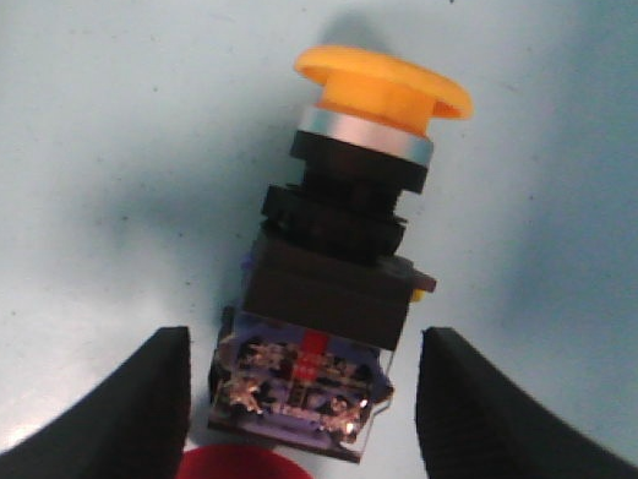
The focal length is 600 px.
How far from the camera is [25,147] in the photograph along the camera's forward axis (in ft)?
0.470

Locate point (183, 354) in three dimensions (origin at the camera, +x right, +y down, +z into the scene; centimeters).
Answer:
(-2.4, 2.0, 10.4)

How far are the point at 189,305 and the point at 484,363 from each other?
0.079 m

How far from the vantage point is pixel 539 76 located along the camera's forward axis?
0.153 metres

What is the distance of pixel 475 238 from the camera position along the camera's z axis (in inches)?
6.15

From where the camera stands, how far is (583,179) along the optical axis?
15.7 centimetres

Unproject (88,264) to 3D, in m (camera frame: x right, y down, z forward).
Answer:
(-0.057, 0.006, 0.148)

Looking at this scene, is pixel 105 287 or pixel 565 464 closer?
pixel 565 464

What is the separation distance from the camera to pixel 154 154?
14.6 cm

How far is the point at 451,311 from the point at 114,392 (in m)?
0.095

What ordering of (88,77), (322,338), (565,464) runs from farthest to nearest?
(88,77), (322,338), (565,464)

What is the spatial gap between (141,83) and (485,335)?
107 mm

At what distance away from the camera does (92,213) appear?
14.7 cm

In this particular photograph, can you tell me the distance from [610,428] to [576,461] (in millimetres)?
106

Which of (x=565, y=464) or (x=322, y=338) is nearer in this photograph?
(x=565, y=464)

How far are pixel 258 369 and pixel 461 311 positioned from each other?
0.201ft

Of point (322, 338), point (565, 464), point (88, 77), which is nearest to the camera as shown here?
point (565, 464)

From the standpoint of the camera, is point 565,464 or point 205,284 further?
point 205,284

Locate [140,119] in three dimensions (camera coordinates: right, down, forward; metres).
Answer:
(-0.043, -0.029, 0.145)

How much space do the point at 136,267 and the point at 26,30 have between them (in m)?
0.061

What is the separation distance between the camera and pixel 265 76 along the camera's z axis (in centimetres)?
14.7

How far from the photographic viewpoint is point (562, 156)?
0.156 m

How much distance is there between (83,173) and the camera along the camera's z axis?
0.145 metres
